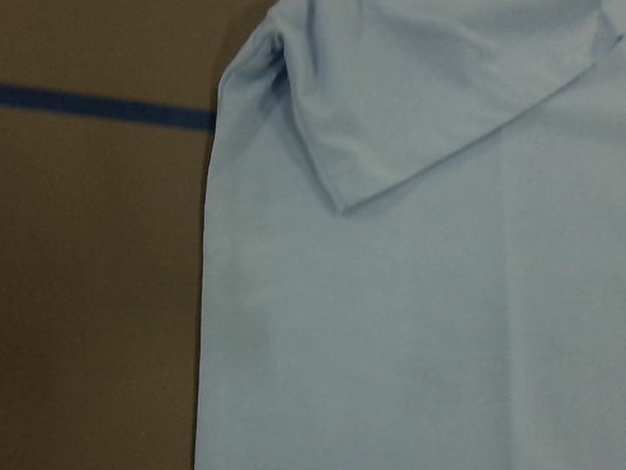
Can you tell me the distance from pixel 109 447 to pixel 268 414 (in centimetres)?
6.3

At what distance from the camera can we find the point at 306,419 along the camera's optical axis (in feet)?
0.809

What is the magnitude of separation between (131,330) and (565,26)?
261mm

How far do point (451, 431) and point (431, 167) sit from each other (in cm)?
12.0

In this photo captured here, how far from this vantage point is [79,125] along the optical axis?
24.9 cm

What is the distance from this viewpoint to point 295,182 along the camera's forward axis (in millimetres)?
261

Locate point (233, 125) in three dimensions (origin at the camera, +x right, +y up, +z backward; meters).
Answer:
(-0.035, 0.048, -0.259)

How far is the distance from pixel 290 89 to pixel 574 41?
0.510 feet

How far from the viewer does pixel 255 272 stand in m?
0.252

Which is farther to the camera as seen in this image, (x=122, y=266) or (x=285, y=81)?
(x=285, y=81)

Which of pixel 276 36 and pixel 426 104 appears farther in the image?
pixel 426 104

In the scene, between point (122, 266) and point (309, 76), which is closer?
point (122, 266)

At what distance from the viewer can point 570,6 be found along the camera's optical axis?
1.014 feet

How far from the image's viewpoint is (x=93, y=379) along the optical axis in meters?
0.233

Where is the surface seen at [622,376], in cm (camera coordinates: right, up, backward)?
(15.0, -6.9, -28.1)

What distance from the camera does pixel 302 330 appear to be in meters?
0.252

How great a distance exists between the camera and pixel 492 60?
0.959 ft

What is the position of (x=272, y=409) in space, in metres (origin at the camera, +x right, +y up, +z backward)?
(-0.017, -0.073, -0.244)

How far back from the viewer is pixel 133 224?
0.809 ft

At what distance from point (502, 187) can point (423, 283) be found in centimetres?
6.3

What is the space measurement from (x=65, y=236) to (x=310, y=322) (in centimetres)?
10.6
